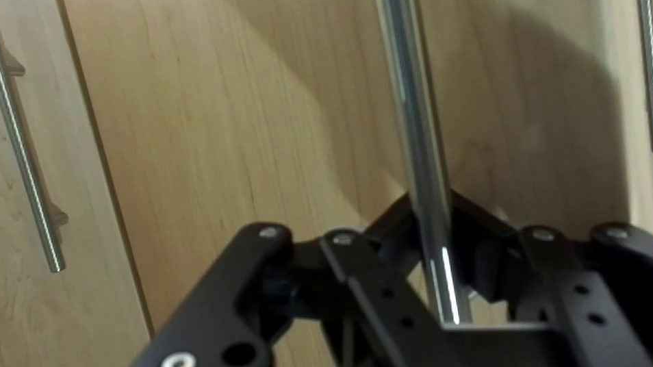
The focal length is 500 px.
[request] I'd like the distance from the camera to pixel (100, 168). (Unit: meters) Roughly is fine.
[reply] I'd say 0.43 m.
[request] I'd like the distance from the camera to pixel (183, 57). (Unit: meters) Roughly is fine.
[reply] I'd say 0.41 m.
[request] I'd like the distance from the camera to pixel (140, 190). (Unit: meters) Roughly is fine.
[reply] I'd say 0.43 m.
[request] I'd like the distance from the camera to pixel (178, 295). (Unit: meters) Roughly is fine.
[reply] I'd say 0.45 m.
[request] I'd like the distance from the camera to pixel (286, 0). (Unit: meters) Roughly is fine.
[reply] I'd say 0.40 m.
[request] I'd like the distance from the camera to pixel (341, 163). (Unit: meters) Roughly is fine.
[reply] I'd say 0.42 m.
